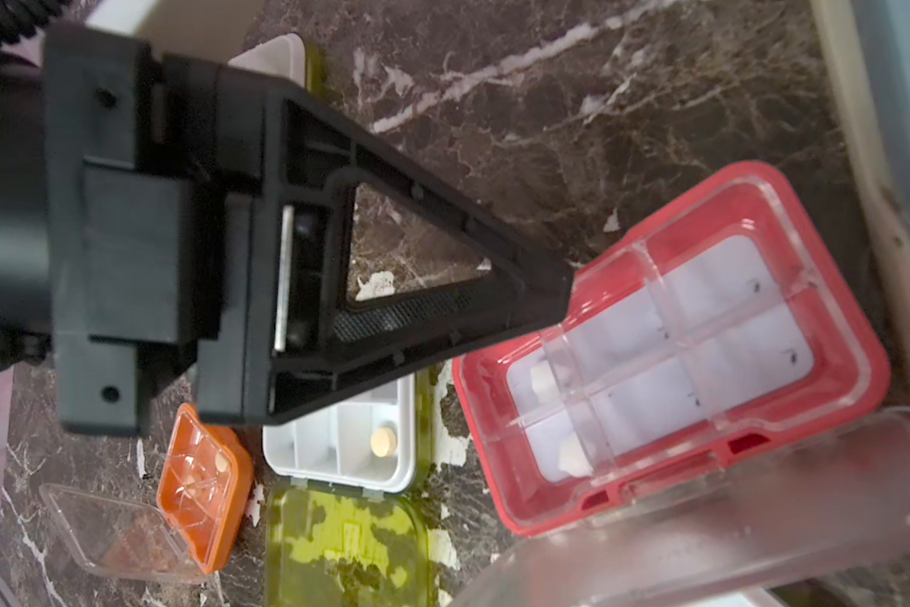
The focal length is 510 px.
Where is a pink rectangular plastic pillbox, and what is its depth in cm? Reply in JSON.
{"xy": [712, 353], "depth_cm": 14.7}
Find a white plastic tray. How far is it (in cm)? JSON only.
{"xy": [316, 448], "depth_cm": 22.3}
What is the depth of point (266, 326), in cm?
10.3
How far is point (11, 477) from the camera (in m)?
0.50
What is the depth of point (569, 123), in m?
0.18
